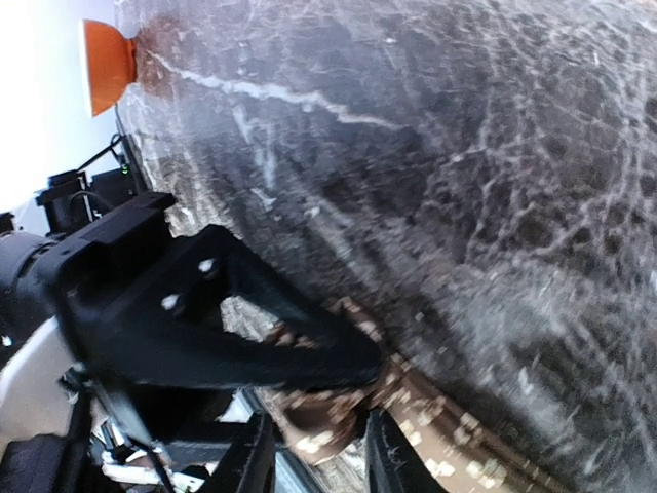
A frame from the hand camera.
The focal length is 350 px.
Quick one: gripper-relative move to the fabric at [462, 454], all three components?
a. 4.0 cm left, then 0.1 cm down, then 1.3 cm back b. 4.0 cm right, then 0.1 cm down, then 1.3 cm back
b
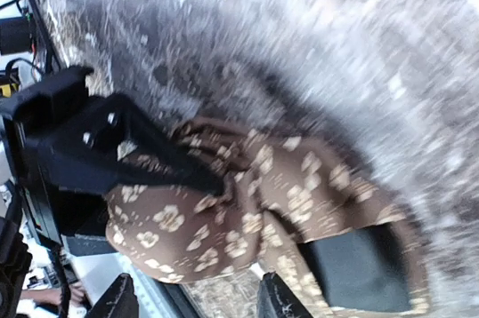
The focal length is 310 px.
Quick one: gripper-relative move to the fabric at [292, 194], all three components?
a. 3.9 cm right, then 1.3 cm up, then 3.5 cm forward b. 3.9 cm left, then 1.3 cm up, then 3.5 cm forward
a
